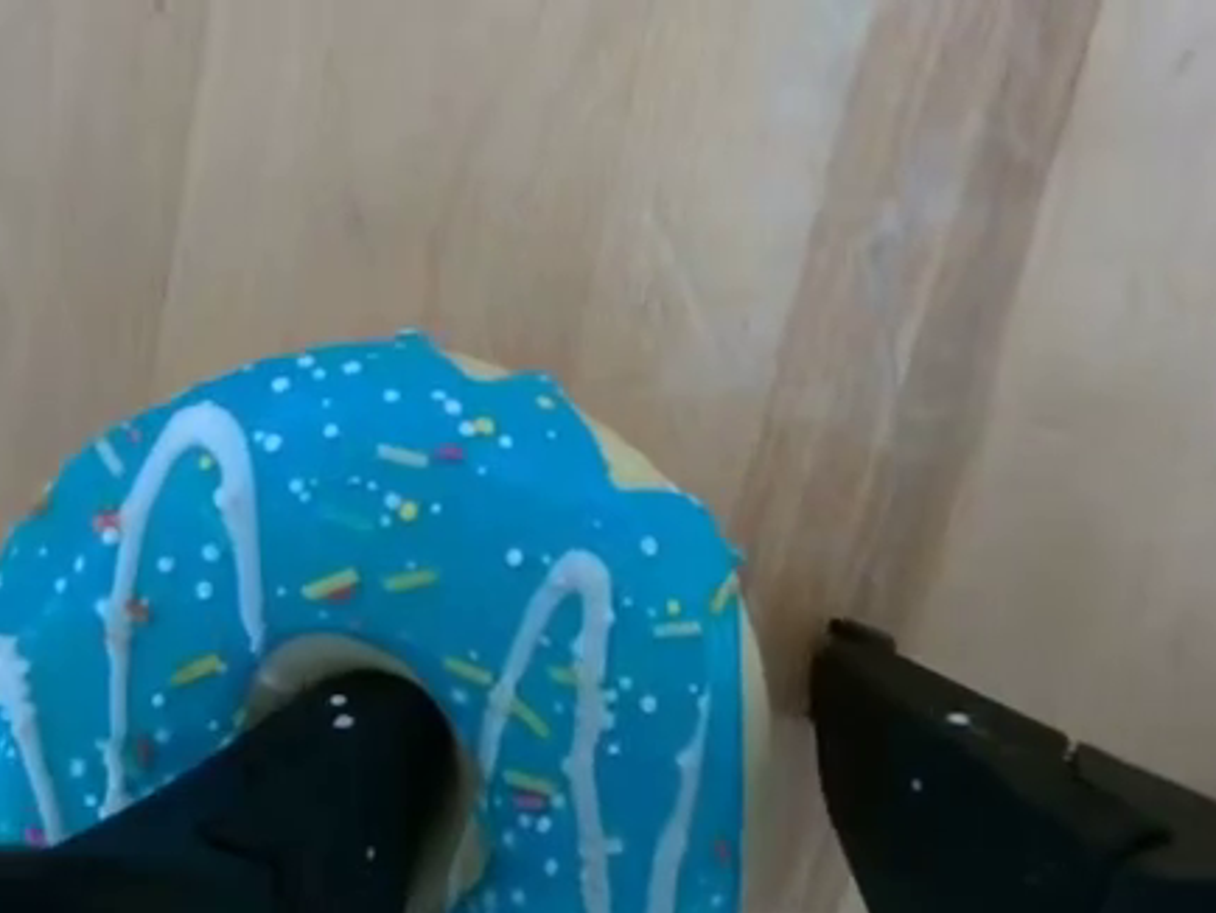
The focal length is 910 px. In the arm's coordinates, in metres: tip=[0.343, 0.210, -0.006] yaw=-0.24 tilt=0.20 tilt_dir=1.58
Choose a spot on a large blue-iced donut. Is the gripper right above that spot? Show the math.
Large blue-iced donut: at (360, 617)
Going straight down, the gripper lands at: (621, 659)
Offset right in the picture ≈ -0.023 m
Offset up in the picture ≈ 0.014 m
Picture right, in the arm's axes = (cos(yaw), sin(yaw)) = (cos(-0.24), sin(-0.24)) = (0.971, -0.238)
Picture up, in the arm's axes = (-sin(yaw), cos(yaw)) = (0.238, 0.971)
Move = offset right × picture right + offset up × picture up = -0.023 × (0.971, -0.238) + 0.014 × (0.238, 0.971) = (-0.019, 0.019) m
New position = tip + move = (0.343, 0.210) + (-0.019, 0.019) = (0.324, 0.229) m
Length of the move = √((-0.019)² + 0.019²) = 0.027 m
Lined up (within 0.02 m)? 0.027 ≥ 0.02, so no
